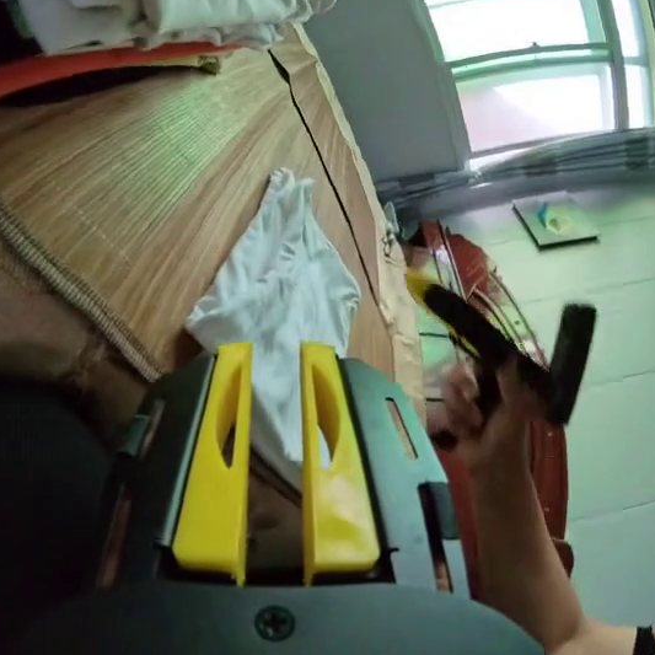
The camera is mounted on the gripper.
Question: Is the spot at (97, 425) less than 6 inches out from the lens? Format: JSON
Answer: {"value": false}

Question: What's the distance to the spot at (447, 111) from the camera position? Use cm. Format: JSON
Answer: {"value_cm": 263.7}

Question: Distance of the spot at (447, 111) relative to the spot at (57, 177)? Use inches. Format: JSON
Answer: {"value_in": 128.4}

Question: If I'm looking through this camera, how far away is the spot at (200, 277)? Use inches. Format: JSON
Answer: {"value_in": 14.5}

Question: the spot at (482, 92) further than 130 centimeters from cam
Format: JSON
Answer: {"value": true}

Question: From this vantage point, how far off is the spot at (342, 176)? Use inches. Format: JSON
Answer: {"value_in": 54.8}

